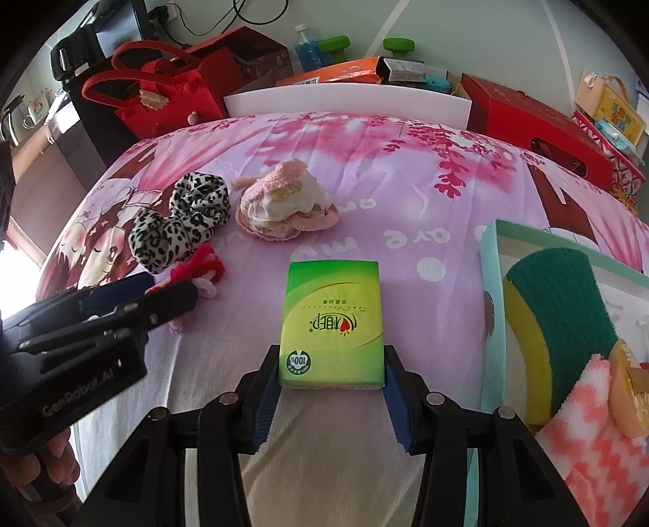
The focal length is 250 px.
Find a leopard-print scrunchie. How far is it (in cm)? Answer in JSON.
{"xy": [199, 202], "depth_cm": 15.8}
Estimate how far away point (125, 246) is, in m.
0.189
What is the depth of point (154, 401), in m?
0.113
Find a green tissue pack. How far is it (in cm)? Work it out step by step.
Position in the image: (332, 326)
Edge pixels: (283, 323), (382, 325)
Span in pixels = √((382 − 283)² + (325 − 323)²) = 99 px
Actual span ≈ 4.5 cm
Distance from the camera = focal length × actual span ÷ span in pixels = 250 × 4.5 ÷ 99 = 11.4 cm
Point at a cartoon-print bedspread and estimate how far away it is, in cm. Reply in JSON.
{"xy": [415, 191], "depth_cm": 18.4}
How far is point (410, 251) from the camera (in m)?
0.154
